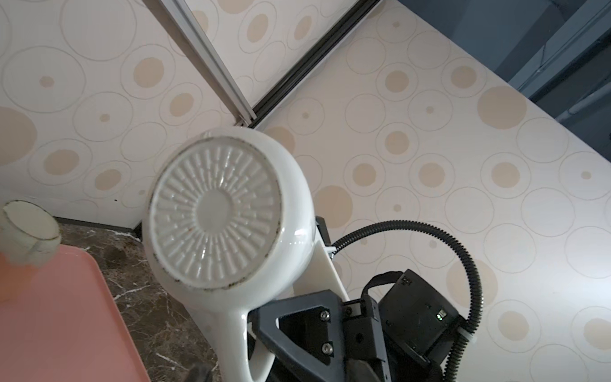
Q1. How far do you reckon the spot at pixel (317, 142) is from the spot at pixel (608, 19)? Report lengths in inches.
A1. About 95.6 inches, straight-line.

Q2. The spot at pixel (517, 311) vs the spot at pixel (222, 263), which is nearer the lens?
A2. The spot at pixel (222, 263), I think.

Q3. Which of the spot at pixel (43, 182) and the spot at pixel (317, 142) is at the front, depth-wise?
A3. The spot at pixel (43, 182) is in front.

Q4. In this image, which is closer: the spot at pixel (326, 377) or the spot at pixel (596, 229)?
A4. The spot at pixel (326, 377), by the look of it.

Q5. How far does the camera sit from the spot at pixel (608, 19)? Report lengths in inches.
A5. Roughly 83.8 inches.

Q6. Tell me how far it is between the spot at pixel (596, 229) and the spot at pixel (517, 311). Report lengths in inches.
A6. That's roughly 9.3 inches.

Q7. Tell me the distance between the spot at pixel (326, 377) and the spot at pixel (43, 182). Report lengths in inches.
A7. Close to 23.9 inches.

